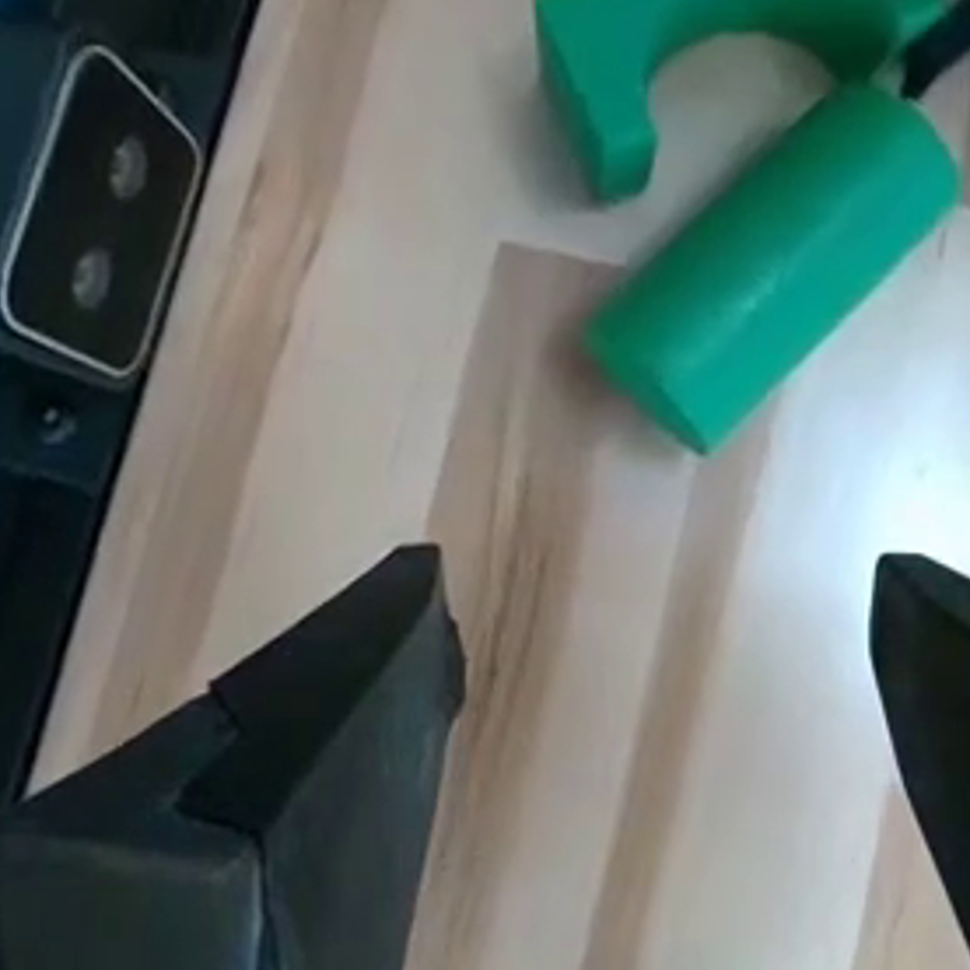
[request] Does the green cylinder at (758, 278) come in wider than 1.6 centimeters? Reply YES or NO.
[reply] YES
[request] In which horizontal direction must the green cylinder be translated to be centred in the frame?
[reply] left
